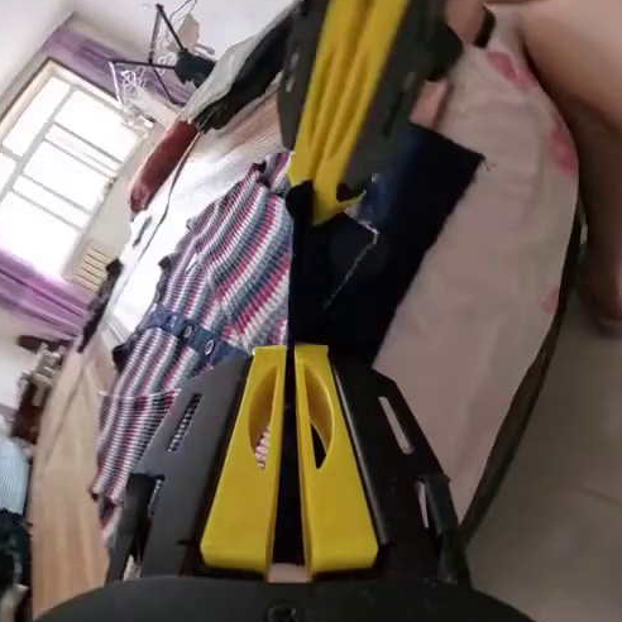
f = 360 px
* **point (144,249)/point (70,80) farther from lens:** point (70,80)
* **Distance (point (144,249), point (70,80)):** 585 cm
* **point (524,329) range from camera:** 35 cm
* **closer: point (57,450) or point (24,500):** point (57,450)
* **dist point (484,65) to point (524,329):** 37 cm
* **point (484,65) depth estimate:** 41 cm
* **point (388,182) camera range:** 38 cm
